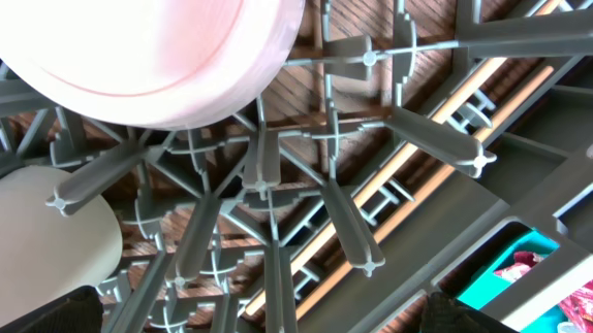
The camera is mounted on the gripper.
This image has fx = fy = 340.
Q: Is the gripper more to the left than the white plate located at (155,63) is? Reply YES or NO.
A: NO
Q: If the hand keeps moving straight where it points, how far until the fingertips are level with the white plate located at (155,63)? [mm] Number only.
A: 37
